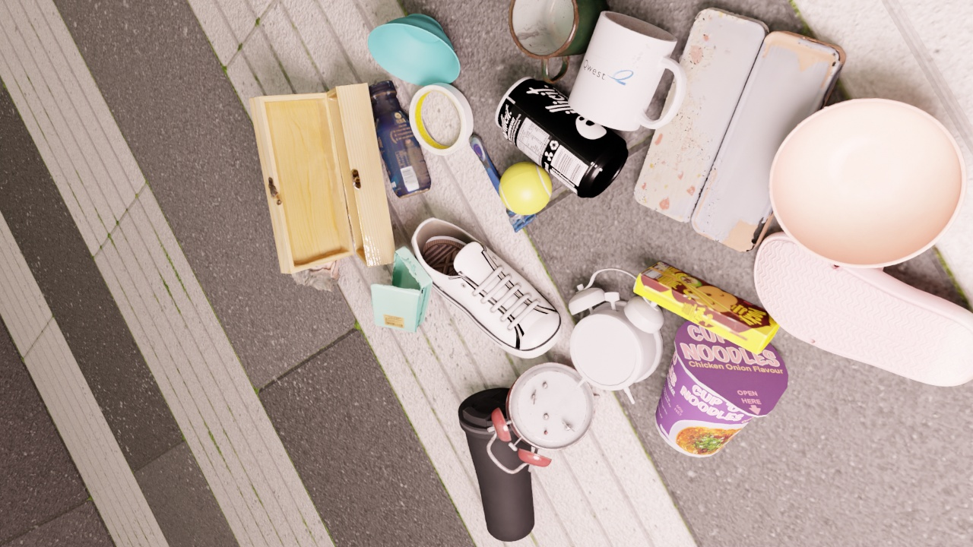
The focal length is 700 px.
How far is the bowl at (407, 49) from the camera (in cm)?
89.3
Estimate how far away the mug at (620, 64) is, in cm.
72.7
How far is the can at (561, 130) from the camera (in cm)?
80.3
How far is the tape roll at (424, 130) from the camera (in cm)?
93.3
